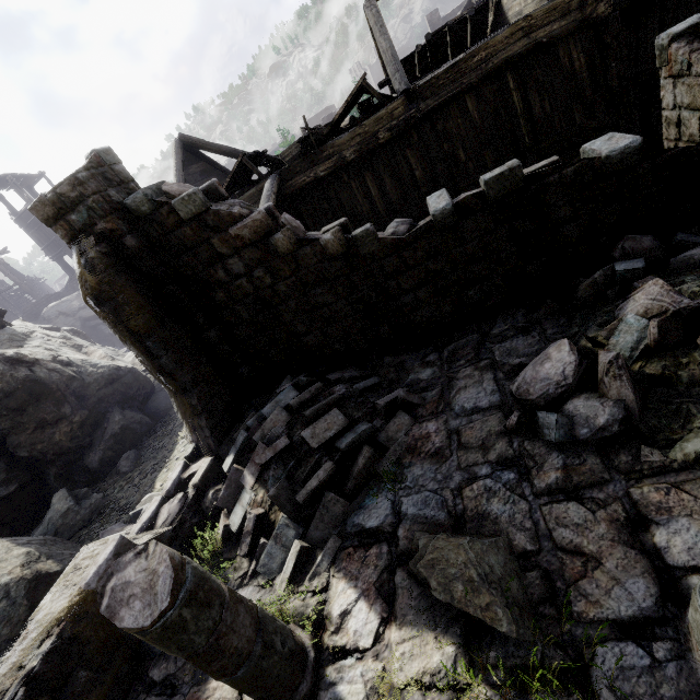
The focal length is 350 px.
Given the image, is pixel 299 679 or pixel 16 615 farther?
pixel 16 615

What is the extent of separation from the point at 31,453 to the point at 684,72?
15545 mm

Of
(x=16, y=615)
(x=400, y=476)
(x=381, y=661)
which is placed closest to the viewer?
(x=381, y=661)

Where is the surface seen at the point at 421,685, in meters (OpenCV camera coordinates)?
(0.64, 3.00, 3.13)

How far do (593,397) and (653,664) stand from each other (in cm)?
239

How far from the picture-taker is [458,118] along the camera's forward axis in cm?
1000

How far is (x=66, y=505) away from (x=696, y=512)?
1182 cm

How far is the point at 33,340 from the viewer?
40.7ft

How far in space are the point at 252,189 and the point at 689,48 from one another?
10.5m

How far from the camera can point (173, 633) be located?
8.64 ft

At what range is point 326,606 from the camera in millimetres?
4039

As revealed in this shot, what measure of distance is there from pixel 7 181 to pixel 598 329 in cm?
4003

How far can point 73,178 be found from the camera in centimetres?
568

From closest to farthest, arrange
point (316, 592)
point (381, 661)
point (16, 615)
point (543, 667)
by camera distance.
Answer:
point (543, 667), point (381, 661), point (316, 592), point (16, 615)

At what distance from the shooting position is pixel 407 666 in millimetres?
3273

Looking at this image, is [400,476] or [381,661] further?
[400,476]

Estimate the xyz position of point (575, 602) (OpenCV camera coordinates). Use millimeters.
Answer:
(1954, 2181, 3027)

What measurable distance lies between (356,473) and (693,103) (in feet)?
22.5

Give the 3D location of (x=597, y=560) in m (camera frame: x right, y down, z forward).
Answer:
(2.23, 1.90, 3.16)

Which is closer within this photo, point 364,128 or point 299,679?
point 299,679

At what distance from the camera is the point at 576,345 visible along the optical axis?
4816 mm

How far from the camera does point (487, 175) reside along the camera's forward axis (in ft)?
17.2

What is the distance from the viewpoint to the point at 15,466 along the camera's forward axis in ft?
31.2
